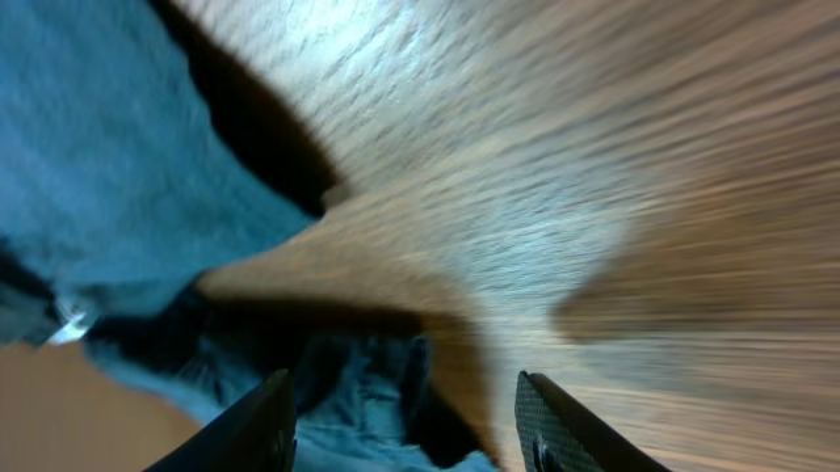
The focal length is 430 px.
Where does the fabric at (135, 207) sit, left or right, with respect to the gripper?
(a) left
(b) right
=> (a)
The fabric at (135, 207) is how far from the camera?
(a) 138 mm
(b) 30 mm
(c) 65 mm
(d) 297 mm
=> (a)
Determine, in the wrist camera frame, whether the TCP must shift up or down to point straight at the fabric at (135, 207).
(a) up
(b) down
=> (a)
